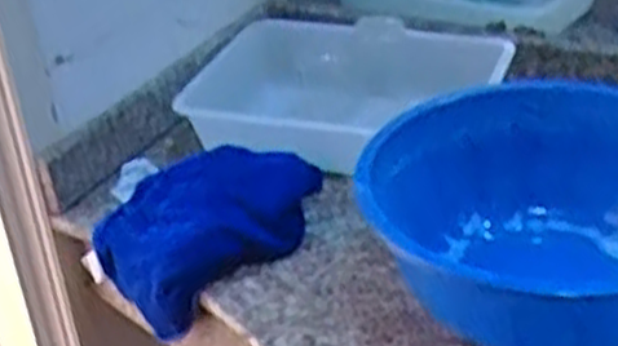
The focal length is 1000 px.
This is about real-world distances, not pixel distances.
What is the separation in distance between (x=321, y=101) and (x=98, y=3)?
10.28 inches

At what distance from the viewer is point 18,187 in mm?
1111

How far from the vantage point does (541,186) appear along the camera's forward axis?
93.8 cm

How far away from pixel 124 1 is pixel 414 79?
334 mm

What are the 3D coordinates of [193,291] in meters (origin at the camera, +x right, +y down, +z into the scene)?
(-0.105, 0.107, 0.903)

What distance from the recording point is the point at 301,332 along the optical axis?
2.682 feet

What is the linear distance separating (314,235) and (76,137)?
0.256 metres

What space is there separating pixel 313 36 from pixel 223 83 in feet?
0.369

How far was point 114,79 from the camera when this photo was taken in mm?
1066

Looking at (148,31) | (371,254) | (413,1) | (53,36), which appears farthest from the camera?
(413,1)

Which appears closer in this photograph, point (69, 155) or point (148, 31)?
point (69, 155)

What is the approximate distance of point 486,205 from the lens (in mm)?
930

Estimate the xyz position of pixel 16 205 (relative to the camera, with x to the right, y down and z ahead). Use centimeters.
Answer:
(-33.5, 3.8, 113.7)

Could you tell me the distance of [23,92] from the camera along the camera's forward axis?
97.8 cm

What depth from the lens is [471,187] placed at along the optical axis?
3.037ft

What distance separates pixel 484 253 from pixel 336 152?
30.1 centimetres

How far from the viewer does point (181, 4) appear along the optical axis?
1167mm

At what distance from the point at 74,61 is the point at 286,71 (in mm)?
240

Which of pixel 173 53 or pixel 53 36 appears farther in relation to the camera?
pixel 173 53

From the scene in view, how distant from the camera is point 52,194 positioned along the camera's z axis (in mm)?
944

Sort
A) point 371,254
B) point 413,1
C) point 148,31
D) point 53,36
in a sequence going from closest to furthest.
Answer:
point 371,254
point 53,36
point 148,31
point 413,1

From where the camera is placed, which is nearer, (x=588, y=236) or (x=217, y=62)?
(x=588, y=236)

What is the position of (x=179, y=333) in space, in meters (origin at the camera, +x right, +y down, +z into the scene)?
(-0.121, 0.150, 0.925)
